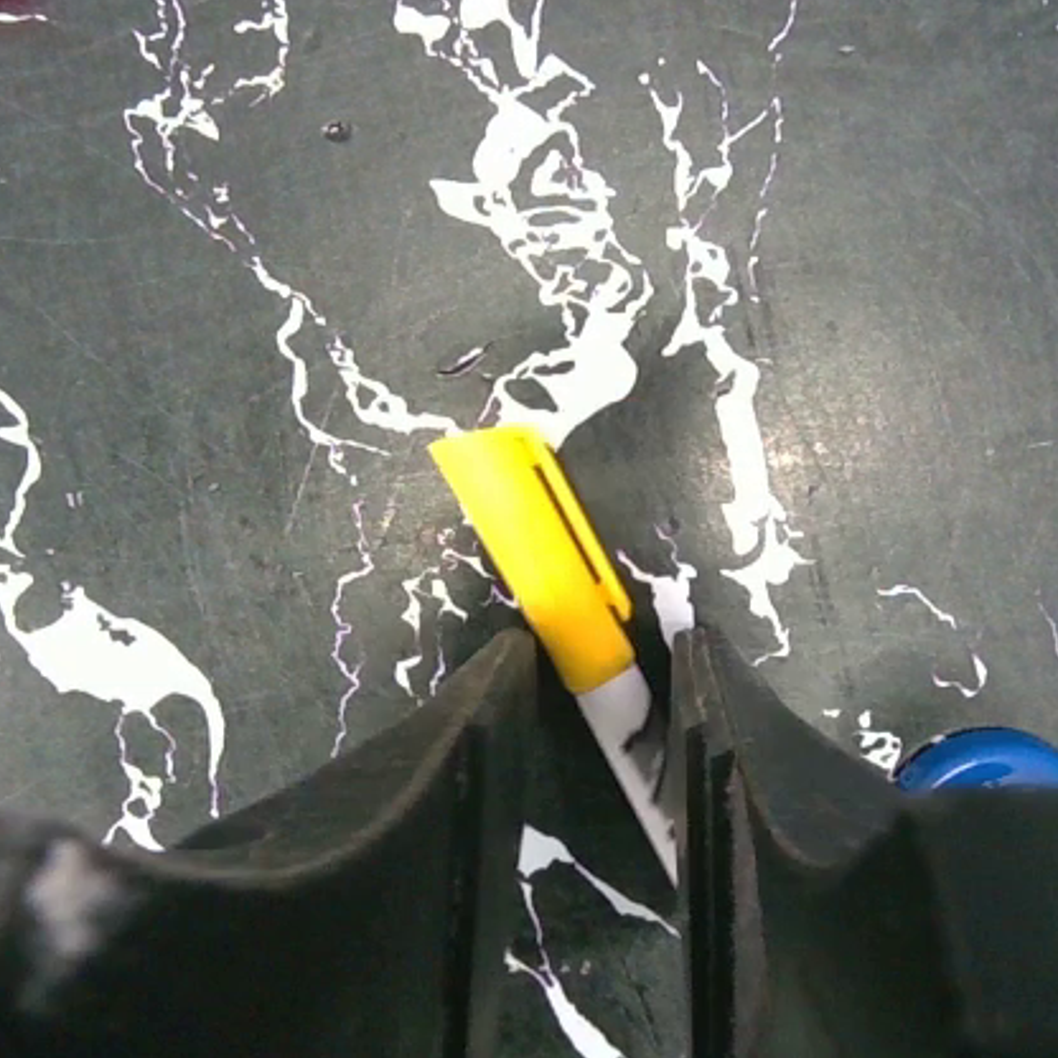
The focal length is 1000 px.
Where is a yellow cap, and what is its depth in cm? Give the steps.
Location: (507, 479)
Opposite edges: (477, 429), (618, 672)
Size in the image = sqrt((618 - 477)^2 + (672 - 429)^2) = 281 px
Physical size: about 4.1 cm
Distance from the camera = focal length * physical size / size in the image = 1000 * 4.1 / 281 = 14.6 cm
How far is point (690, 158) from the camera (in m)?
0.15
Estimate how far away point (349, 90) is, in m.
0.15
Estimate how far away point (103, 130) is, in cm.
14.5
